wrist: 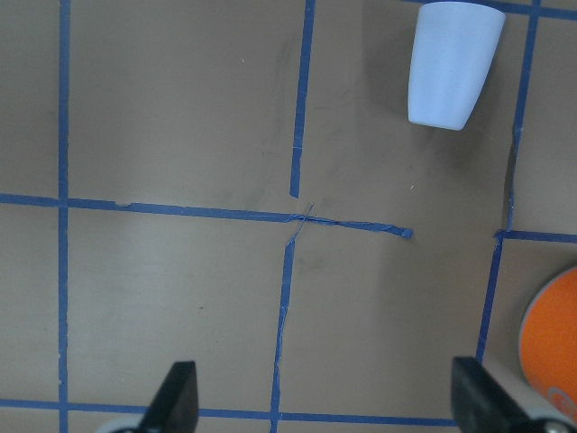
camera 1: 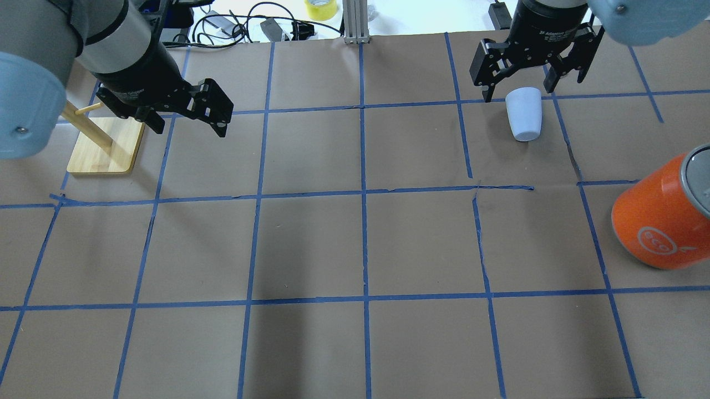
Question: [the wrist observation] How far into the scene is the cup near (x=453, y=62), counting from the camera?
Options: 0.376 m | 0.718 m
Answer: 0.376 m

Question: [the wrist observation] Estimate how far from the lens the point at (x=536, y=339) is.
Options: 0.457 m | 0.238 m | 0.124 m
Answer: 0.457 m

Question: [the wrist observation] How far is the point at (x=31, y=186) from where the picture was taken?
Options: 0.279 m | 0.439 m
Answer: 0.439 m

